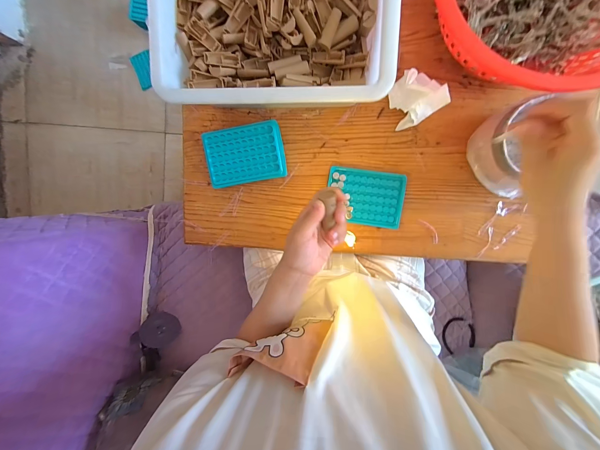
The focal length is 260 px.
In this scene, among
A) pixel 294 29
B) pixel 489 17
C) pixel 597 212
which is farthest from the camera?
pixel 597 212

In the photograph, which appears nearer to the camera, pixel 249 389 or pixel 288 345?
pixel 249 389

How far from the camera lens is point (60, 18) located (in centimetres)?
110.9

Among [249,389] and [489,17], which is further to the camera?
[489,17]

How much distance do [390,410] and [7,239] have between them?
0.52m

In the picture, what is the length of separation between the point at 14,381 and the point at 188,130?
0.46 metres

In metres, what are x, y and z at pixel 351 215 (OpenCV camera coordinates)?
(0.092, -0.018, 0.464)

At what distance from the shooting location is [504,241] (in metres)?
0.45

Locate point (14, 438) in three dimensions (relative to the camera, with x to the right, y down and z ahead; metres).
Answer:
(-0.416, 0.310, 0.376)

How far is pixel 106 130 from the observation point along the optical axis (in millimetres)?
1060

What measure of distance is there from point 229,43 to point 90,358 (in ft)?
1.94

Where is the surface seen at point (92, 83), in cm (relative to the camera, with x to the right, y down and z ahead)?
(-82.8, -56.3, 103.2)

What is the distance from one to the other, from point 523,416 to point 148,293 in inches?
26.14

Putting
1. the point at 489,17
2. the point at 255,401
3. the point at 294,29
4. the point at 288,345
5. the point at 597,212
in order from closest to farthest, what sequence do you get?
the point at 255,401, the point at 288,345, the point at 294,29, the point at 489,17, the point at 597,212

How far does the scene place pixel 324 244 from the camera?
343mm

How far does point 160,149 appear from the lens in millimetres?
1051

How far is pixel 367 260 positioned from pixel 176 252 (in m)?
0.43

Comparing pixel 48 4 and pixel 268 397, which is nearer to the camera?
pixel 268 397

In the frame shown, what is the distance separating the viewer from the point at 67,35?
1038 mm

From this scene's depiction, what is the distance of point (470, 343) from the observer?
58.0 cm

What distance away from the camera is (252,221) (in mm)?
483

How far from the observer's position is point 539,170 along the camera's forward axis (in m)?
0.25

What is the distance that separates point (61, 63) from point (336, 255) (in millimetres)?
1327
